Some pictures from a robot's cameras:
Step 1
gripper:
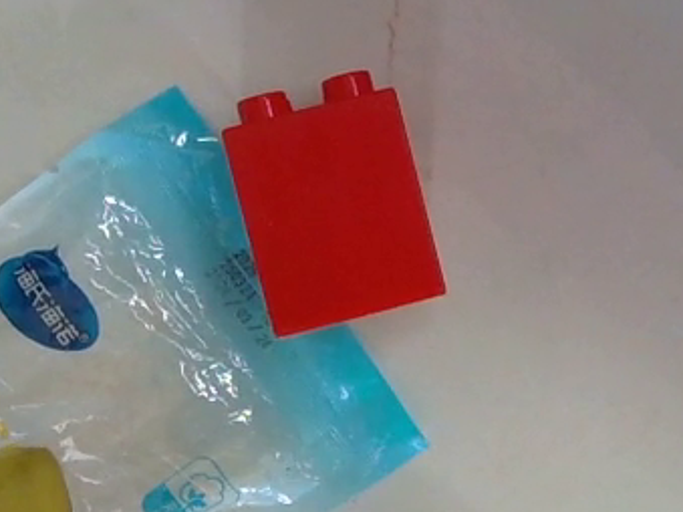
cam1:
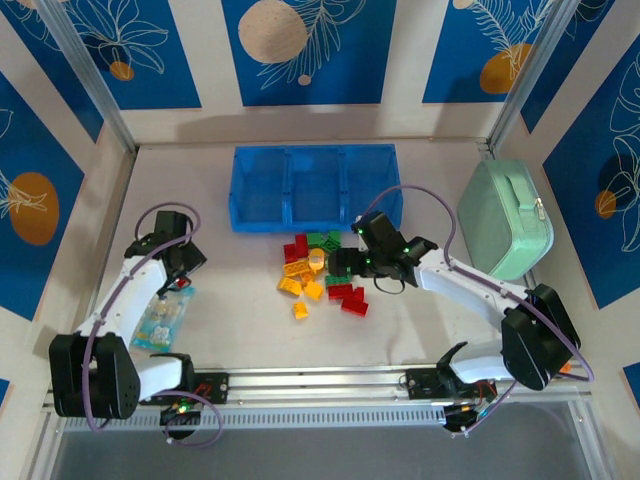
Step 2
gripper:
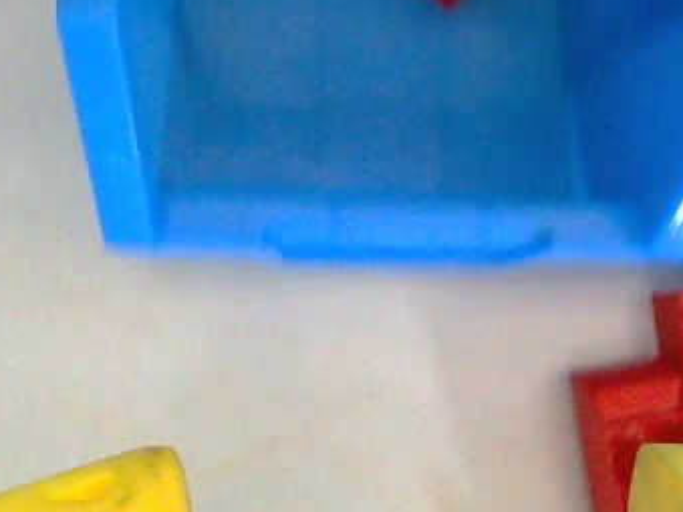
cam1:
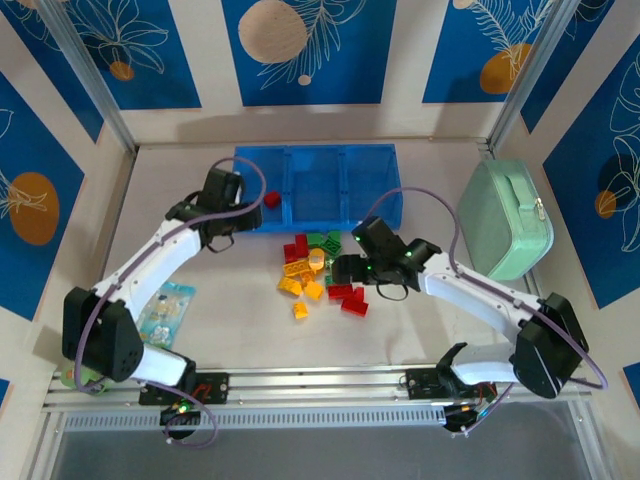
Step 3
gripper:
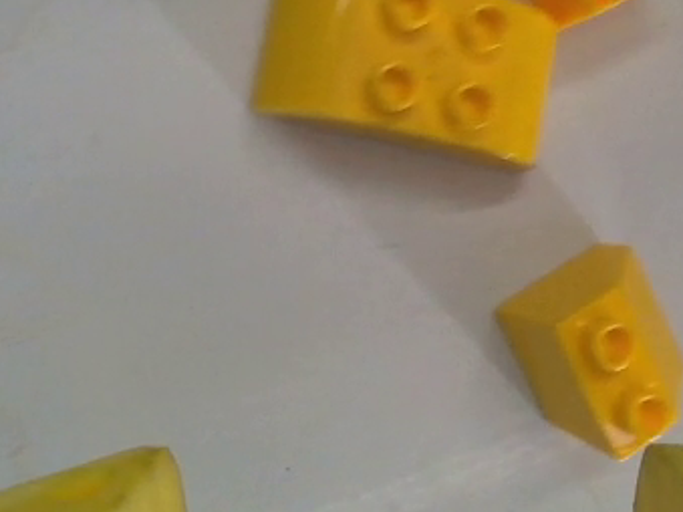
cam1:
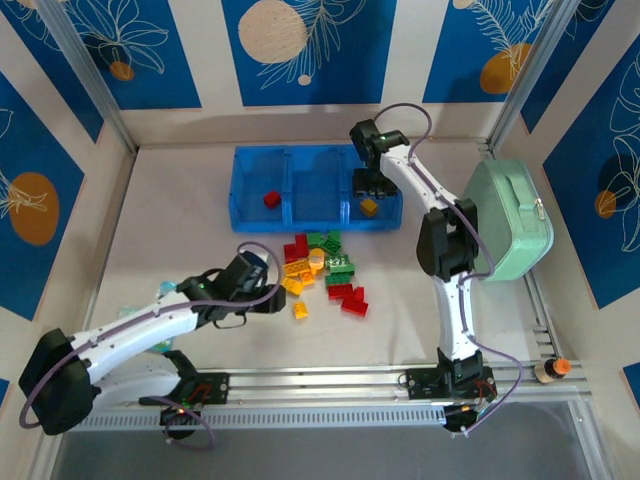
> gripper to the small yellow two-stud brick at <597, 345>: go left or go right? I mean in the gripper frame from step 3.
right
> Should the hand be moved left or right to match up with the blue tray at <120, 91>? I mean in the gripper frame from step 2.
left
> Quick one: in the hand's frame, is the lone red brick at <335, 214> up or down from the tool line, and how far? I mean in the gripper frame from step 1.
6 millimetres up
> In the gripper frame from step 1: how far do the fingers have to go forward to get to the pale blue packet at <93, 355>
about 61 millimetres
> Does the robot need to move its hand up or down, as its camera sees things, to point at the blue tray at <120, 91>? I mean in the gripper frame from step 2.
up
